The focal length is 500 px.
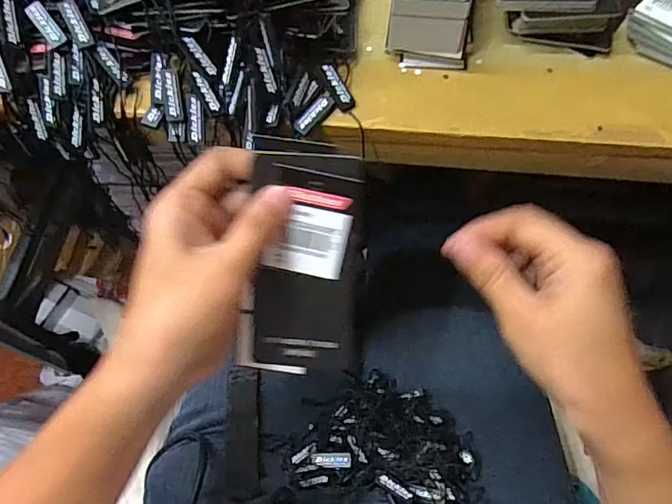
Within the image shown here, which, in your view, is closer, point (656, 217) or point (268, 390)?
point (268, 390)

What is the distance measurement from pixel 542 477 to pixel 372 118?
0.276 meters

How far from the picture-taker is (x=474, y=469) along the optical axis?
0.357m

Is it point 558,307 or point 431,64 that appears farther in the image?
point 431,64

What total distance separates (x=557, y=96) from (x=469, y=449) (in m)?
0.238

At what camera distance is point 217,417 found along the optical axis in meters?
0.371

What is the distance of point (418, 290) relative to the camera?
42.7 cm

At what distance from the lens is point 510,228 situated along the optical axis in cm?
24.9

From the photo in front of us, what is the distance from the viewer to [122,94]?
0.915 feet

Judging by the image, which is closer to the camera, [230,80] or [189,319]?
[189,319]

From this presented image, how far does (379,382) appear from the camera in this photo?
39.3 centimetres

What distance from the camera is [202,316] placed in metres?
0.202

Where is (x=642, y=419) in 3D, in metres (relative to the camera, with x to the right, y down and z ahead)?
(0.129, 0.071, 0.221)

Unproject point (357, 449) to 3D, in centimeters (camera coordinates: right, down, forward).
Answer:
(1.4, 13.7, 34.9)

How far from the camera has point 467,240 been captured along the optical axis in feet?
0.851

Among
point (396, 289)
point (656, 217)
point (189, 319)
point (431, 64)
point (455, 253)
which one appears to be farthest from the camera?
point (656, 217)

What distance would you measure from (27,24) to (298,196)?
0.611ft

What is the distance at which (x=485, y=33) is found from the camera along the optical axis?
30.2 centimetres

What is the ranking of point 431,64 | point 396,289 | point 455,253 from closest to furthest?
point 455,253
point 431,64
point 396,289

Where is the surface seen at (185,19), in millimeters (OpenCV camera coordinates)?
(-79, -122, 259)

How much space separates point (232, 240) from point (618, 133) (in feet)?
0.680

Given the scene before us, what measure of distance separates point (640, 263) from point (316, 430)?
681 mm

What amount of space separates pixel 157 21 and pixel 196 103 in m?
0.045
